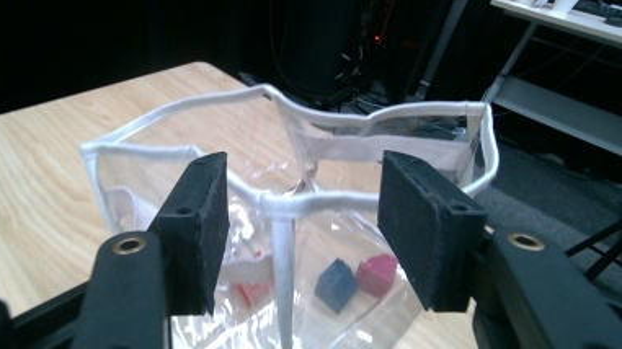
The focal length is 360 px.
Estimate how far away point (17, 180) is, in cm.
40.0
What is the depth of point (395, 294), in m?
0.356
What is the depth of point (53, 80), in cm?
126.3
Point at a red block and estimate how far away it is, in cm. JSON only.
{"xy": [376, 274], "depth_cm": 33.8}
